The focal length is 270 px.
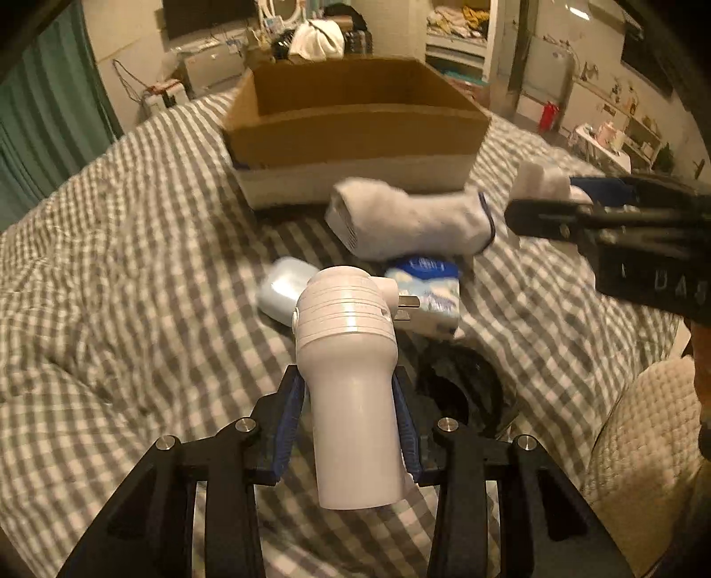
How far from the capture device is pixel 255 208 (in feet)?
0.745

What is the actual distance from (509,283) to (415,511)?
19.1 centimetres

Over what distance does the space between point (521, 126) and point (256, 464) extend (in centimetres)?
309.7

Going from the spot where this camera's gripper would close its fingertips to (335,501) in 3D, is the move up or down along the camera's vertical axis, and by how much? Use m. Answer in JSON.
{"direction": "down", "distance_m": 0.032}

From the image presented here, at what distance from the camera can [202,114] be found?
0.346 m

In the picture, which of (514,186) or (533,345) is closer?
(514,186)

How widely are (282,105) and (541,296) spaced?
14.42 inches

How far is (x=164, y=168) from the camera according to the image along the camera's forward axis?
284 millimetres

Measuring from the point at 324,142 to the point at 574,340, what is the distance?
0.259 metres

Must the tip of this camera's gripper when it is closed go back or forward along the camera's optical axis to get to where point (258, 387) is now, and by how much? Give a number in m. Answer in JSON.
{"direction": "forward", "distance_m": 0.032}

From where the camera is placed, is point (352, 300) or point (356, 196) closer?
point (352, 300)

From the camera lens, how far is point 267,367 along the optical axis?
16.7 centimetres

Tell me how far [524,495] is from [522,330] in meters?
0.182

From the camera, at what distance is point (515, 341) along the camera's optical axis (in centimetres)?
19.0

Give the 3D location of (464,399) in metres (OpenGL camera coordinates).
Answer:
(0.080, -0.064, -0.163)

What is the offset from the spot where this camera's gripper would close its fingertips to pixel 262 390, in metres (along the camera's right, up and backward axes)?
(-0.052, -0.019, -0.032)

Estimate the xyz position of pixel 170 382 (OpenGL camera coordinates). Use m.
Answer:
(-0.129, -0.057, -0.167)

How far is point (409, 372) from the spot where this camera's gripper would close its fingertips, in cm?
6.3

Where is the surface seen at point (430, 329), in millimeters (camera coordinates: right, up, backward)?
(52, -15, -160)

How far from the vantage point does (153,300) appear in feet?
0.596

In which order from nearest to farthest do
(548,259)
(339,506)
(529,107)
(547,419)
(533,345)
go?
1. (339,506)
2. (547,419)
3. (533,345)
4. (548,259)
5. (529,107)

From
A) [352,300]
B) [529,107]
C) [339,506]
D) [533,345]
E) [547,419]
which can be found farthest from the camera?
[529,107]

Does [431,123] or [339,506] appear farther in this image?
[431,123]

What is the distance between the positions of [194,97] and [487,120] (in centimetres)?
195.5

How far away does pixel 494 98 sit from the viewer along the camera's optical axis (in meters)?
1.591

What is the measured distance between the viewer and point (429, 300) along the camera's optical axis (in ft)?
0.516

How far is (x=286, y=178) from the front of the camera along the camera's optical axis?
0.648 feet
